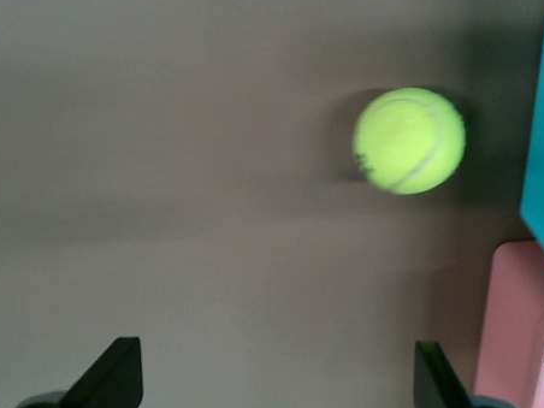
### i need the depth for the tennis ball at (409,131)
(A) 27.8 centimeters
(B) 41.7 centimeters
(A) 27.8 centimeters

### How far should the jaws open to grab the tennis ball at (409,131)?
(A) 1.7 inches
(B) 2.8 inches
(B) 2.8 inches

